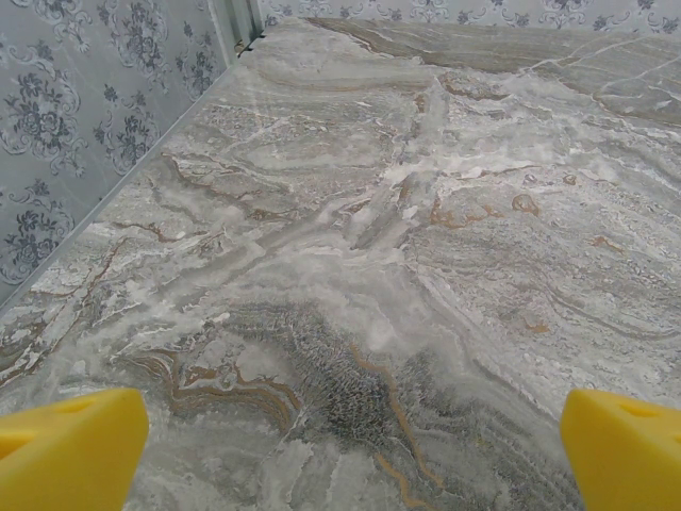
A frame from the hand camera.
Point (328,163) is 0.0 inches above the work surface.
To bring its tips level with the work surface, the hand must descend 2.6 inches.
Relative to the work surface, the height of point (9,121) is 1.5 inches.
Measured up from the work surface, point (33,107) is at 1.4 inches.
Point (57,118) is 0.8 inches above the work surface.
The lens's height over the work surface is 6.3 inches.
